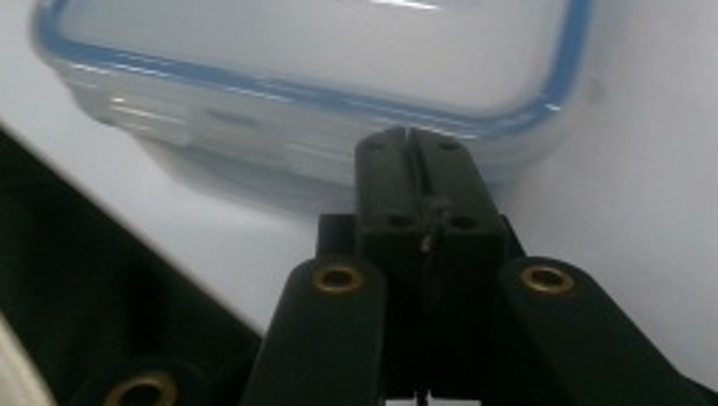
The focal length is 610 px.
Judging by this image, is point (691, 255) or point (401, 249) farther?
point (691, 255)

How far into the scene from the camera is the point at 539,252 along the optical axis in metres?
0.161

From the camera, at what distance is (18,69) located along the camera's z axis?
0.732 ft

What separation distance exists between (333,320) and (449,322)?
0.80 inches

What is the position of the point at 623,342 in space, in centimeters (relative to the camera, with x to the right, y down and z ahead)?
(2.6, 1.4, 6.3)

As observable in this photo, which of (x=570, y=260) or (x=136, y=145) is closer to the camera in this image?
(x=570, y=260)

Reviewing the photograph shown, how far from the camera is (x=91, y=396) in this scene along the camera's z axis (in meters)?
0.060

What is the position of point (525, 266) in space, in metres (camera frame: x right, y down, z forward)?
(0.020, 0.008, 0.077)

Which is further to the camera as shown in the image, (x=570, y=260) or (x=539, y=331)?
(x=570, y=260)

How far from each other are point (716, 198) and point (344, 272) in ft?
0.415

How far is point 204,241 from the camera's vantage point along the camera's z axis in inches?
6.96

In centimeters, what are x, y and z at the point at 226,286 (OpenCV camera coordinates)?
(-3.6, 2.3, 16.9)

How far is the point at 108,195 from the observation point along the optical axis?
7.46 inches

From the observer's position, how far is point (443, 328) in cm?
8.2

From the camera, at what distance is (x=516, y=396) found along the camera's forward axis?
0.069m

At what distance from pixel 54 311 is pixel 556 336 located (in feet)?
0.551

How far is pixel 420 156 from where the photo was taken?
0.317ft

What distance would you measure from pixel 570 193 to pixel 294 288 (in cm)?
11.4

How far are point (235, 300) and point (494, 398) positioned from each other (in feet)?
0.334

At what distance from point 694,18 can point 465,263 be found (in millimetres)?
155

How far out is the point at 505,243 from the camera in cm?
8.0

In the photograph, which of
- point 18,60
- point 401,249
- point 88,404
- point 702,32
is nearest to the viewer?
point 88,404

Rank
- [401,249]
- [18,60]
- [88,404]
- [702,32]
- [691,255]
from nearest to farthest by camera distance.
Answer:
[88,404] → [401,249] → [691,255] → [702,32] → [18,60]
